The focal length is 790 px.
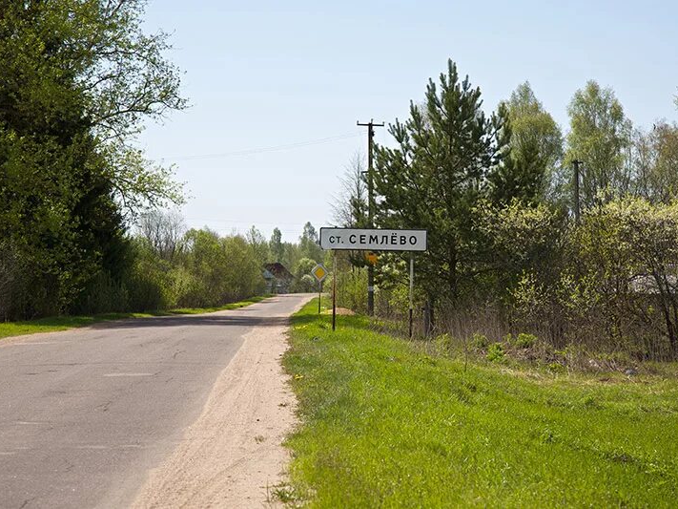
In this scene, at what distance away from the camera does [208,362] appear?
1753 cm

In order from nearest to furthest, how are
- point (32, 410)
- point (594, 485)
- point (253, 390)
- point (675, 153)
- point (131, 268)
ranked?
1. point (594, 485)
2. point (32, 410)
3. point (253, 390)
4. point (131, 268)
5. point (675, 153)

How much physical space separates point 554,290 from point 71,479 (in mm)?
19546

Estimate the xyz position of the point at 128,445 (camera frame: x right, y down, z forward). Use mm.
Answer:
(-2321, 2101, 8806)

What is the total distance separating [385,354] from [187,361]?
14.4 ft

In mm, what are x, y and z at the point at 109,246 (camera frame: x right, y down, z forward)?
(-11895, -395, 41401)

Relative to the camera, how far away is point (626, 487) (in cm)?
796

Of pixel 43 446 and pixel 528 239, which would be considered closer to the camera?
pixel 43 446

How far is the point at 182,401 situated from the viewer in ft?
39.5

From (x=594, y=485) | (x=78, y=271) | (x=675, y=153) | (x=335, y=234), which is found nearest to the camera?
(x=594, y=485)

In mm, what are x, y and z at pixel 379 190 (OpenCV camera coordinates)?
(1633, -2603, 32349)

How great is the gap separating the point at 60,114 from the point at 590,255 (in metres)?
23.2

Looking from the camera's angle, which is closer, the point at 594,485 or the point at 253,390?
the point at 594,485

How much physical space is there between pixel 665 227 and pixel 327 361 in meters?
11.4

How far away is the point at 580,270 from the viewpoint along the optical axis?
2482cm

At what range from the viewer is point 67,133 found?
36.0 meters

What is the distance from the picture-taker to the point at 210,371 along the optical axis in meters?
15.8

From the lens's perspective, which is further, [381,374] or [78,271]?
[78,271]

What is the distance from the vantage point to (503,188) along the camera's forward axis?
102 ft

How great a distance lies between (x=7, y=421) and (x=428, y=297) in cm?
2337

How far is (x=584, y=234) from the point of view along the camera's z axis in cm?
2437

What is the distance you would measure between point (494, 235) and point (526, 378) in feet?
40.1

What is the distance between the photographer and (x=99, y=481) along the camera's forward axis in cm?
720
